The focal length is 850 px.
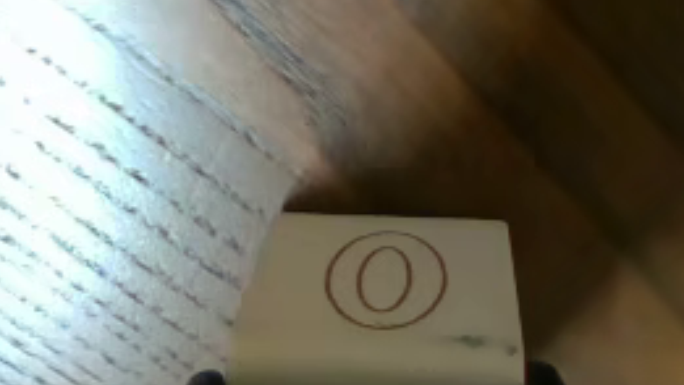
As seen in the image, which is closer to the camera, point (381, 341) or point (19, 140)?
point (381, 341)

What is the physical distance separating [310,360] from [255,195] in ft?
0.11

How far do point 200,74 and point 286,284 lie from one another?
0.03 m

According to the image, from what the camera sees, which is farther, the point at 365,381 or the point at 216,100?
the point at 216,100

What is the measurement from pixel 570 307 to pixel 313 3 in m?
0.06

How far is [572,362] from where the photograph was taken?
122 mm

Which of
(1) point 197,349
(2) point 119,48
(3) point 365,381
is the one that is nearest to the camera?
(3) point 365,381

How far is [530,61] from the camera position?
102 millimetres

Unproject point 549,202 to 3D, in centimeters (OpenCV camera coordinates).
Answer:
(2.7, 0.1, 11.1)

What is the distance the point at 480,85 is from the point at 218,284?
0.150 feet

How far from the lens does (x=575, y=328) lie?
0.12 meters

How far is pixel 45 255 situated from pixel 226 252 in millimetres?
26

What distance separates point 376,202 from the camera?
0.11 metres

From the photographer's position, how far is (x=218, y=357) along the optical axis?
12.6 centimetres

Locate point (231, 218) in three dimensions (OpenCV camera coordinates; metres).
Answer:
(-0.015, 0.003, 0.115)

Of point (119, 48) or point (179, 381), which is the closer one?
point (119, 48)

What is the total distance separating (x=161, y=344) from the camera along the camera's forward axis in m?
0.13

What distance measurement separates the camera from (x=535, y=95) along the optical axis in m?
0.10

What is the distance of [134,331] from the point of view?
12.5cm

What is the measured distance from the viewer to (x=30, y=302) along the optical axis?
0.12m

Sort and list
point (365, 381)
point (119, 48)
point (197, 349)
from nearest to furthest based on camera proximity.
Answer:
point (365, 381), point (119, 48), point (197, 349)

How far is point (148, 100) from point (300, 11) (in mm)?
23

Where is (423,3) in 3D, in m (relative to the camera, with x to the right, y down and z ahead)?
(0.010, -0.022, 0.099)
